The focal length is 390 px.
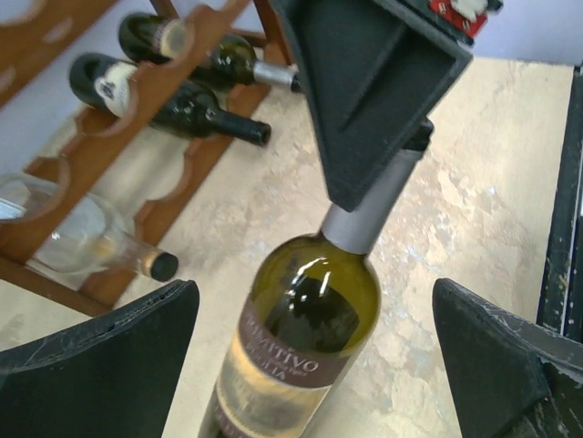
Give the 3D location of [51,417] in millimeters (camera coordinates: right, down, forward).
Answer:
(-45, 37, 78)

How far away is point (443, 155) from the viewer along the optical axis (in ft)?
1.419

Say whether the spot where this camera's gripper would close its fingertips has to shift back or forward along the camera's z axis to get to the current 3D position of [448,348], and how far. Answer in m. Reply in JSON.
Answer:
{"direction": "back", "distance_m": 0.025}

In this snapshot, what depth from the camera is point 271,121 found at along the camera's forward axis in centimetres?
53.2

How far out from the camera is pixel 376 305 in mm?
200

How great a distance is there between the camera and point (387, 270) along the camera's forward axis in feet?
1.251

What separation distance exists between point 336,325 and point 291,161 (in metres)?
0.324

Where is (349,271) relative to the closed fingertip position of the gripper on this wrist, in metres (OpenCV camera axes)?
(0.020, -0.001, 0.040)

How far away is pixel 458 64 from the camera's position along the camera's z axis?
12.1 cm

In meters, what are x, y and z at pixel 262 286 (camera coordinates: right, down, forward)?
(-0.014, 0.034, 0.205)

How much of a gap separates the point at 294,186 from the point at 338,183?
0.302m

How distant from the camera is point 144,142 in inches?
22.58

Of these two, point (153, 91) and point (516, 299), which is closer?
point (516, 299)

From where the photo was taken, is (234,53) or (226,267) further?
(234,53)

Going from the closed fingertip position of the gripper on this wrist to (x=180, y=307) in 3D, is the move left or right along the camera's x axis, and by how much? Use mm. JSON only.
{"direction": "left", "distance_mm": 46}

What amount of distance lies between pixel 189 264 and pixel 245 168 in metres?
0.136

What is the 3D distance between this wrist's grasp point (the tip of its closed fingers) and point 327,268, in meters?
0.041

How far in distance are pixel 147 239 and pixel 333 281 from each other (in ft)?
1.063

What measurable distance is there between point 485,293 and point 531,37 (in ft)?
1.191

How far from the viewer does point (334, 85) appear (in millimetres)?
146

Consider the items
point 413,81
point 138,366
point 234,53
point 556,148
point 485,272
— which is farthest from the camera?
point 234,53

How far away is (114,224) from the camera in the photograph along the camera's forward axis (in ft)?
1.415

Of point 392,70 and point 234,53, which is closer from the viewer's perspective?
point 392,70

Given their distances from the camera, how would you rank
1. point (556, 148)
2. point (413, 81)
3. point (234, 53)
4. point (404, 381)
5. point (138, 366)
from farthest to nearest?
point (234, 53) → point (556, 148) → point (404, 381) → point (413, 81) → point (138, 366)

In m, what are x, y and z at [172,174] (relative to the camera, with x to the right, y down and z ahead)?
(-0.153, -0.057, 0.528)

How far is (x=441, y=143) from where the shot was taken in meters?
0.441

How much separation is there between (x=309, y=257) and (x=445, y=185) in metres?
0.277
